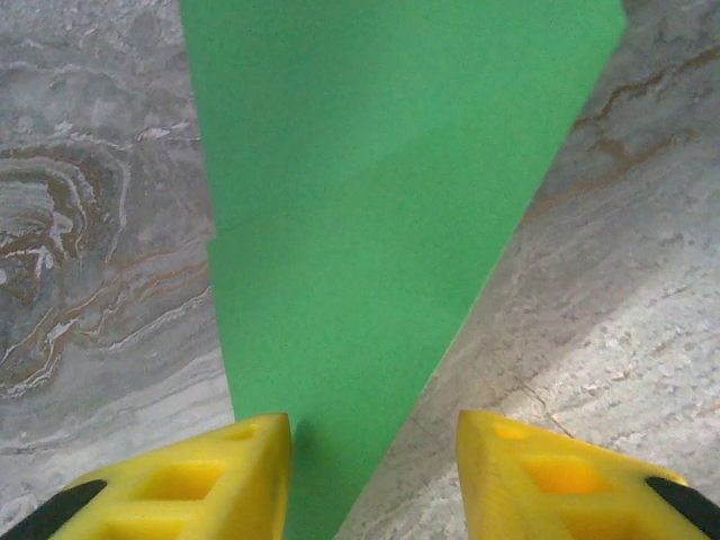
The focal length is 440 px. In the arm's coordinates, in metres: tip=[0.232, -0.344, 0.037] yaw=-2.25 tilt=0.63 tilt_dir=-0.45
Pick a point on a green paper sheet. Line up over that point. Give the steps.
Green paper sheet: at (384, 137)
Where the gripper would land: (379, 427)
Offset right in the picture ~ 0.002 m
Offset up in the picture ~ 0.070 m
Picture right, in the arm's axes = (cos(yaw), sin(yaw)) = (cos(-2.25), sin(-2.25)) = (-0.628, -0.778)
Picture up, in the arm's axes = (-sin(yaw), cos(yaw)) = (0.778, -0.628)
Move = offset right * picture right + offset up * picture up = 0.002 * (-0.628, -0.778) + 0.070 * (0.778, -0.628) = (0.053, -0.046) m
Target = tip + move = (0.232, -0.344) + (0.053, -0.046) = (0.285, -0.390) m
Distance to move = sqrt(0.053**2 + (-0.046)**2) = 0.070 m
Lined up already (within 0.02 m)? 0.070 >= 0.02, so no
